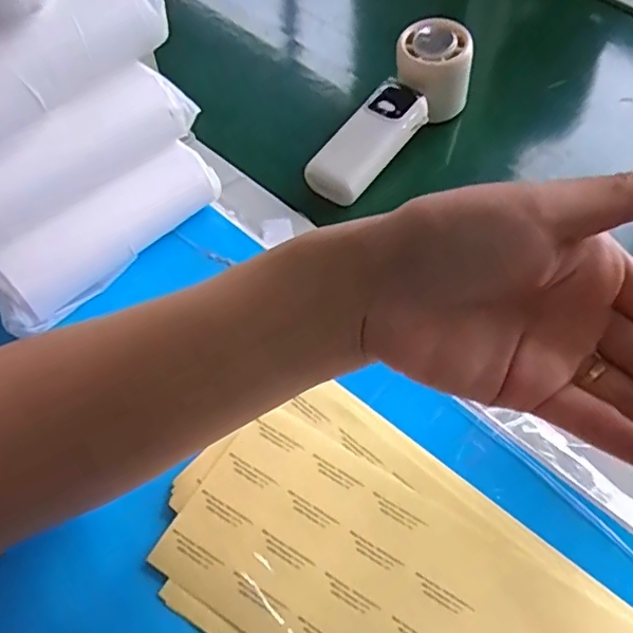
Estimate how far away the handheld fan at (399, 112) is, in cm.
44.6
